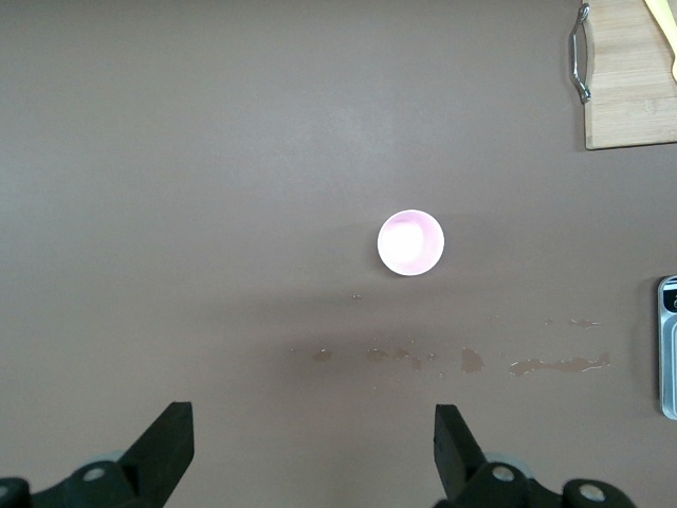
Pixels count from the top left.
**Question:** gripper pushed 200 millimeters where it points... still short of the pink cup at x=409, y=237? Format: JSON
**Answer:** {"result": true}

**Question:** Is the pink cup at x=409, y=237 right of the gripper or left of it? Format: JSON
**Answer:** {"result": "right"}

